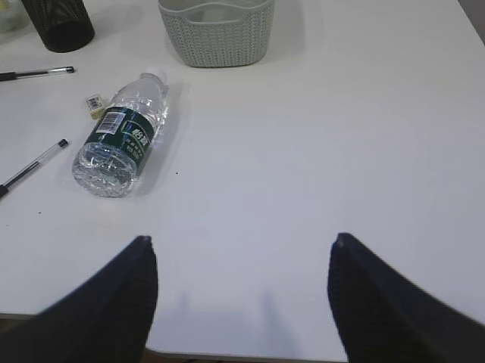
The horizontal and vertical correction to target the green basket near (215, 30) is 2.4 centimetres to the left and 3.5 centimetres up.
The remaining forward travel before the fingers are even with the eraser near (94, 103) is 38.0 centimetres.
The left/right displacement of the eraser near (94, 103) relative to the tool tip is 18.2 centimetres to the left.
